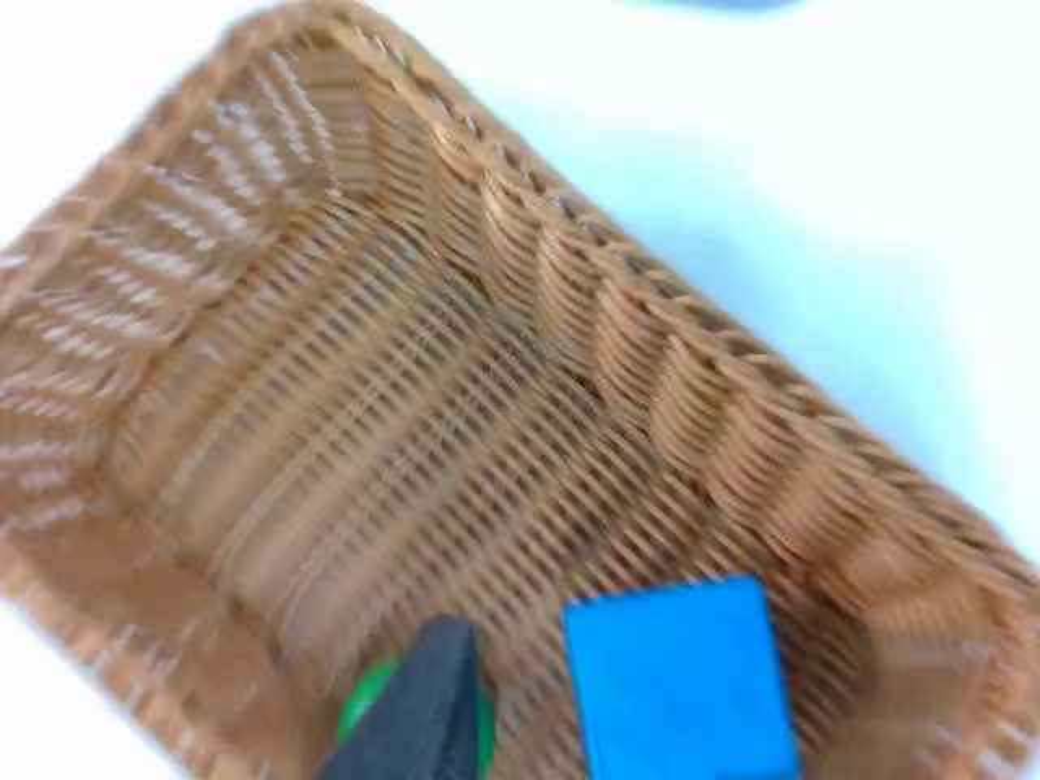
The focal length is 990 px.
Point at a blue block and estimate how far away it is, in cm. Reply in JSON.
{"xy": [676, 675], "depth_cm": 25.0}
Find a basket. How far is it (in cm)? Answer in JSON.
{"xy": [345, 382], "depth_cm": 32.2}
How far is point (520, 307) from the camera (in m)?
0.32
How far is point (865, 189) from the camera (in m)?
0.35
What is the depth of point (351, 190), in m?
0.33
